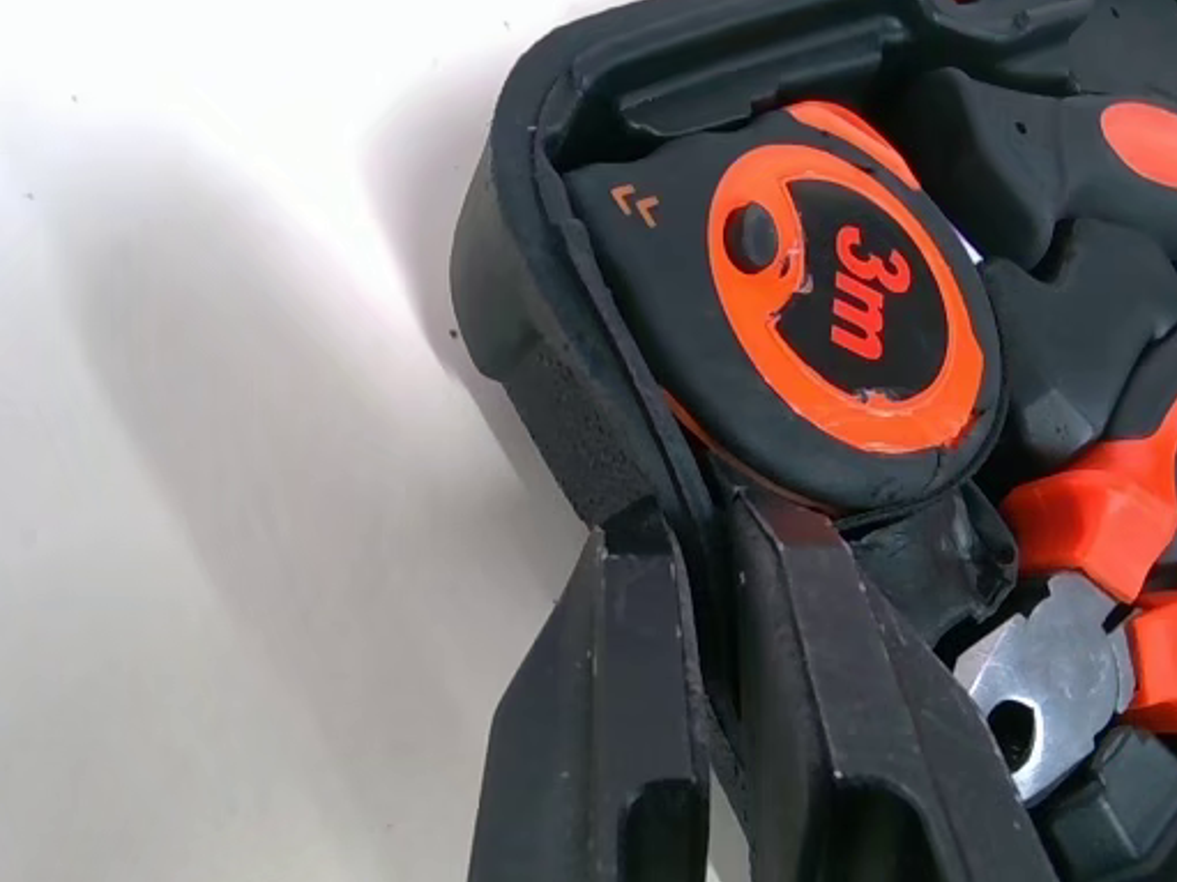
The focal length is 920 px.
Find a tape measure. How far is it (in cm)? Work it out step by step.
Position in the image: (802, 302)
Endpoints: (720, 134), (907, 507)
Span in the image = √((907 - 720)² + (507 - 134)²) = 417 px
Actual span ≈ 5.1 cm
Depth = focal length × actual span / span in the image = 920 × 5.1 / 417 = 11.3 cm
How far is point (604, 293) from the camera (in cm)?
9.6
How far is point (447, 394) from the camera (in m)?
0.12
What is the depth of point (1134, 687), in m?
0.12
